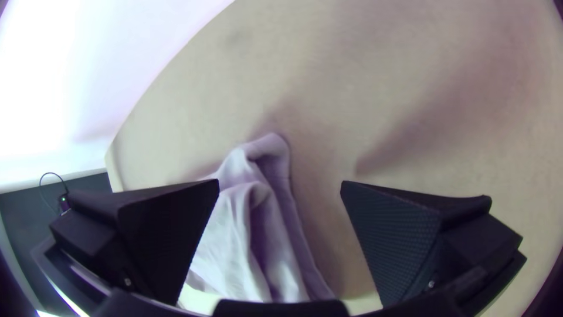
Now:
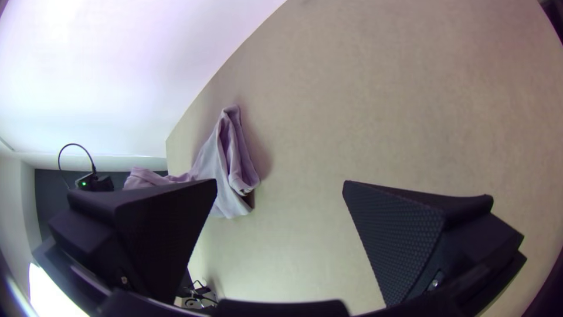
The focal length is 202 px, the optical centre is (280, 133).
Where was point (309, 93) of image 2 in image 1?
hidden
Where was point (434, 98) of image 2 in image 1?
hidden
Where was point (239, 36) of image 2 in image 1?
[146, 72]
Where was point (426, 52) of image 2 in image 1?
hidden
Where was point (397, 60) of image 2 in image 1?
hidden
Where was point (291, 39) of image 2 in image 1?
[204, 112]
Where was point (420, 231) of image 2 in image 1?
on the gripper
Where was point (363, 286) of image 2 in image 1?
out of view
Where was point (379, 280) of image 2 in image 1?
on the gripper
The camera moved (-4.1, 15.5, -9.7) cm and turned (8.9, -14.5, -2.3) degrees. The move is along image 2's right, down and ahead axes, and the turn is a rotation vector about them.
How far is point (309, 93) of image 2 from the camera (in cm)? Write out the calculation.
Same point in image 1: hidden, so can't triangulate
Depth by eye ~ 26.5 cm
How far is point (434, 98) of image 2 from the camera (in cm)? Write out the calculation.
Same point in image 1: hidden, so can't triangulate
Depth by eye ~ 15.1 cm
